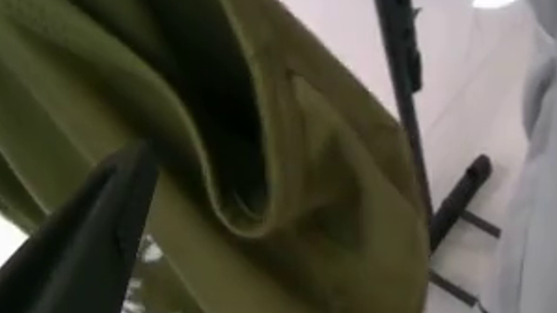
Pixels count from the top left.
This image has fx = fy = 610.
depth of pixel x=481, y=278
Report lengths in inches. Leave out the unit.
43.1
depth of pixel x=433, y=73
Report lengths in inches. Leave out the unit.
54.3
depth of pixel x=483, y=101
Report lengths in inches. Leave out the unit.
51.3
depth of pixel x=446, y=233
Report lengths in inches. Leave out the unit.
45.3
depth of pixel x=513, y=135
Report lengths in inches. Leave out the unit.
48.6
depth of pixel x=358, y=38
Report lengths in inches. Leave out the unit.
58.9
